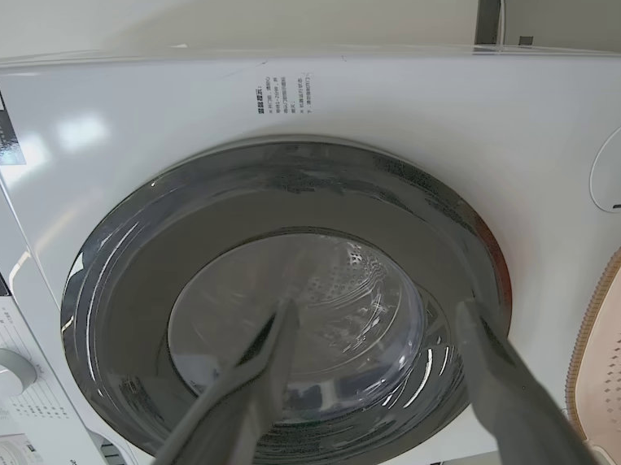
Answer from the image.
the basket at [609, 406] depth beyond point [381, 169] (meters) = 0.066
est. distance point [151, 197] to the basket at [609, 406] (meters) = 0.524
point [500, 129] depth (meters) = 0.356
